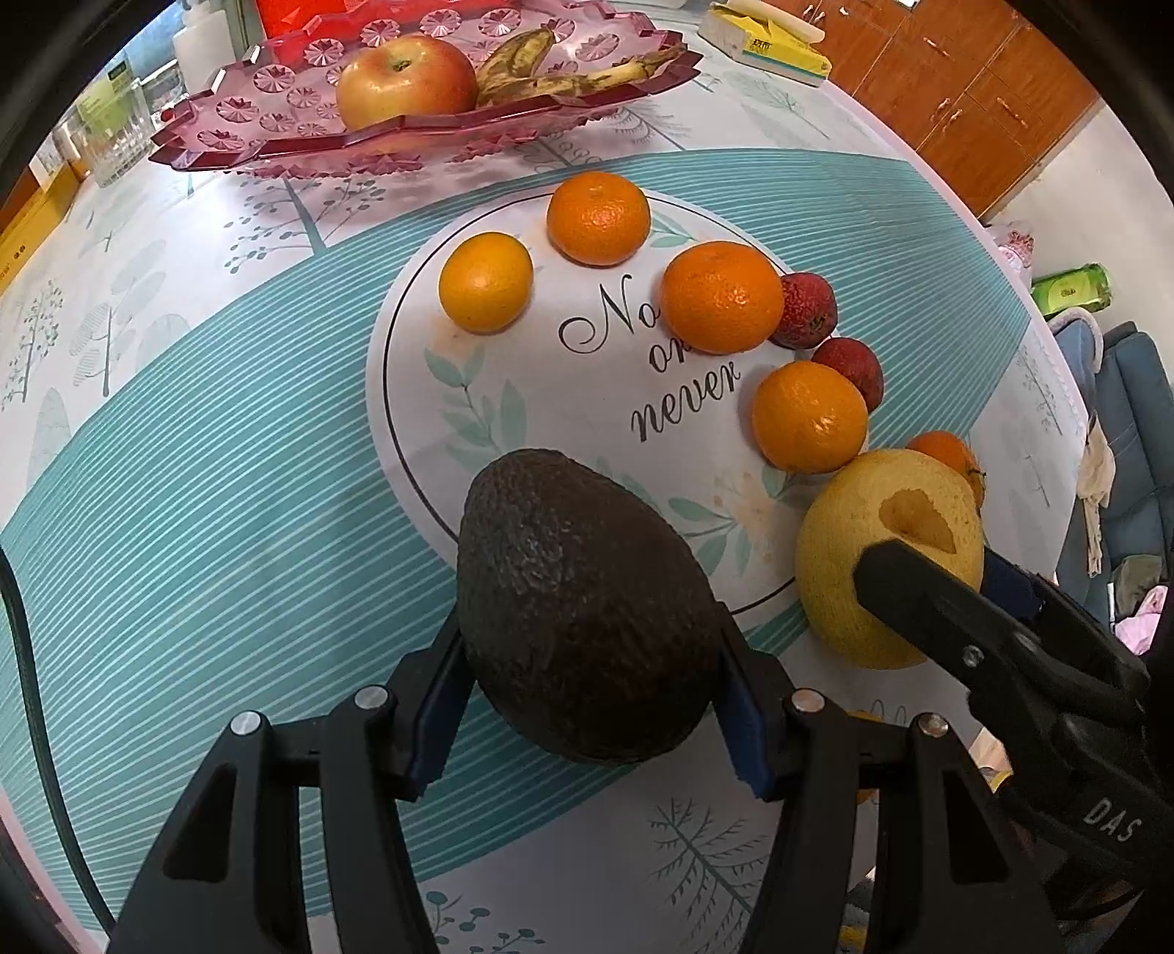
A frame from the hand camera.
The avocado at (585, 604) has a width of 2.2 inches.
